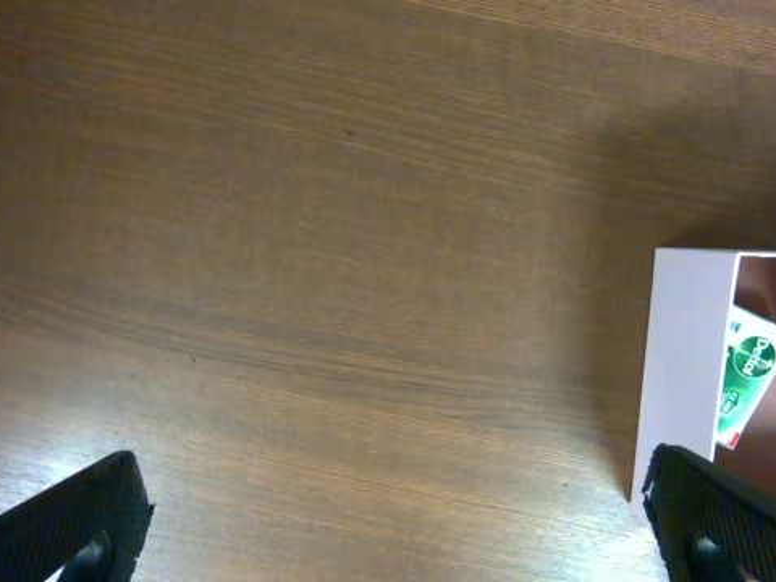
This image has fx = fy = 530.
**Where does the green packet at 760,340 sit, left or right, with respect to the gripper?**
Right

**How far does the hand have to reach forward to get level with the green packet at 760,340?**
Around 21.8 cm

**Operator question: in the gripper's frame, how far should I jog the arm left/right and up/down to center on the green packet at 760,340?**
Right 23.0 cm / down 10.4 cm

